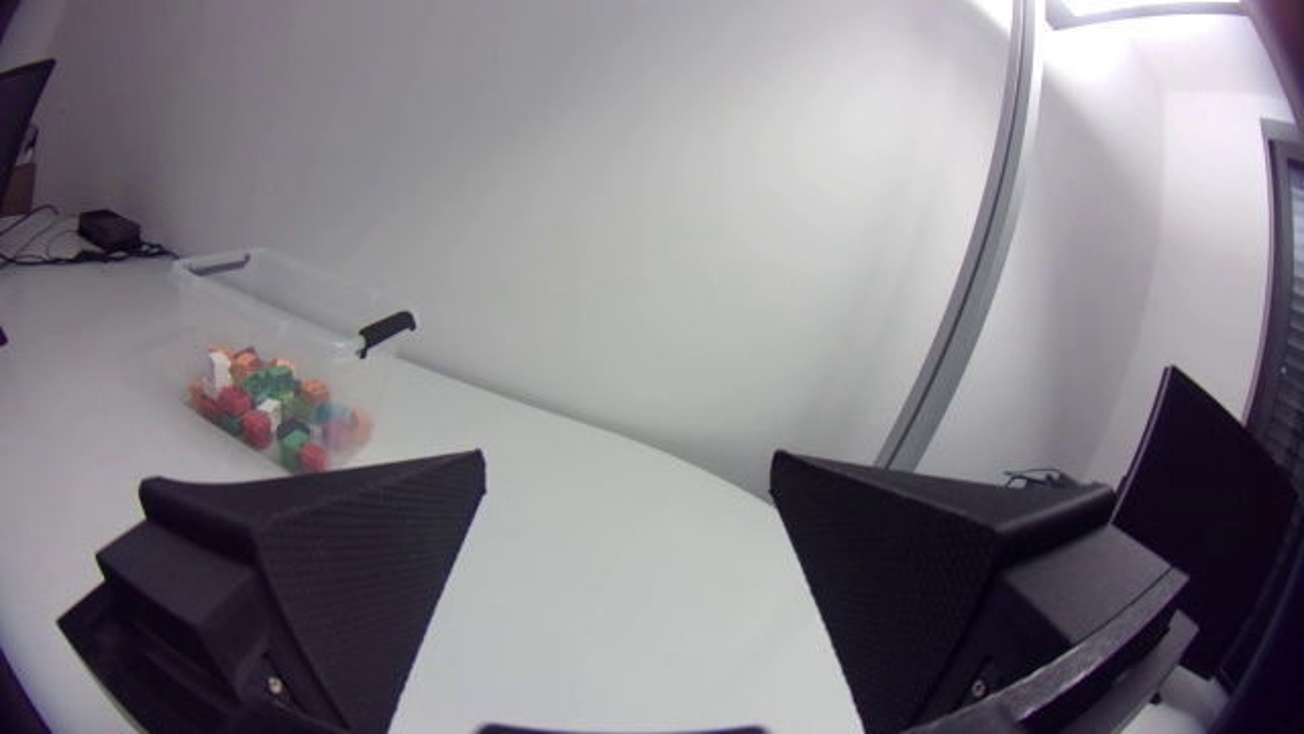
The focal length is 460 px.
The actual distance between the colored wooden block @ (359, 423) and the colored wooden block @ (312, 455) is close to 8 centimetres.
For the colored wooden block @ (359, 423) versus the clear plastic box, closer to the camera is the clear plastic box.
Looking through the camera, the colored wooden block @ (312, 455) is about 38 centimetres away.
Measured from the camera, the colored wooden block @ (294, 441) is 37 centimetres away.
